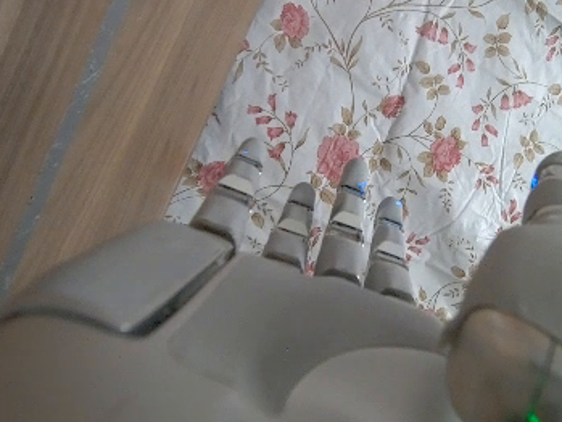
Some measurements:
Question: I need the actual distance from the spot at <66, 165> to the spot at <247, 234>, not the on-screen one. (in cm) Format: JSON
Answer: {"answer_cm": 30.7}

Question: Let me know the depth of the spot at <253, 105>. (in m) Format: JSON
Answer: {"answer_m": 0.594}

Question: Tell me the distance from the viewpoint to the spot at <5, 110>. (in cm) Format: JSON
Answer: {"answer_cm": 28.5}

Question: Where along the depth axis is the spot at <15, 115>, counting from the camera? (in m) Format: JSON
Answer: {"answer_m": 0.294}

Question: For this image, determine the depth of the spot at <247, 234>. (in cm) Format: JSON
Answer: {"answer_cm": 63.5}

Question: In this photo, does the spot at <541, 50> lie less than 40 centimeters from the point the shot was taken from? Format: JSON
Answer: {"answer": false}

